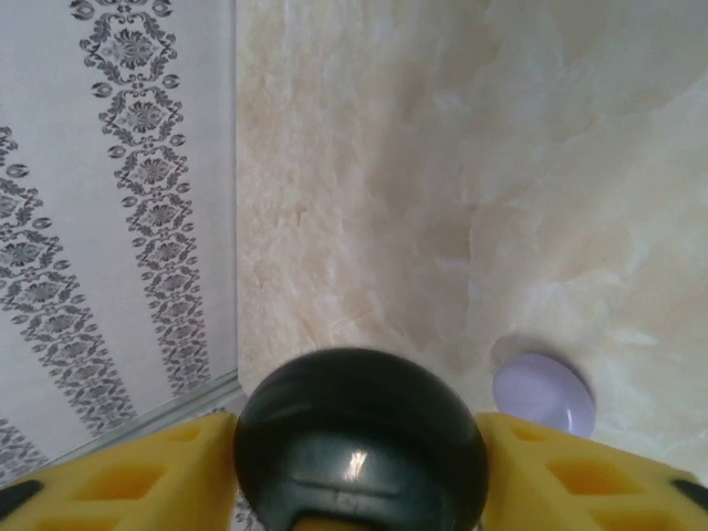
Input: How far would I have to move to get from pixel x=205, y=508 to the purple case near x=543, y=393 in a straight line? Tell me briefly.
Output: Around 0.162 meters, point to point.
Input: What depth does the camera see pixel x=80, y=105 at? Tell me briefly.
Output: Roughly 0.348 meters.
Input: Checking: how far is the purple case near x=543, y=393 from my camera right now? Tell me briefly.
Output: 0.195 meters, roughly.
Input: If you measured straight from pixel x=271, y=252 to pixel x=529, y=260 with a ruler, what would you get? Tell me briefly.
Output: approx 0.295 meters
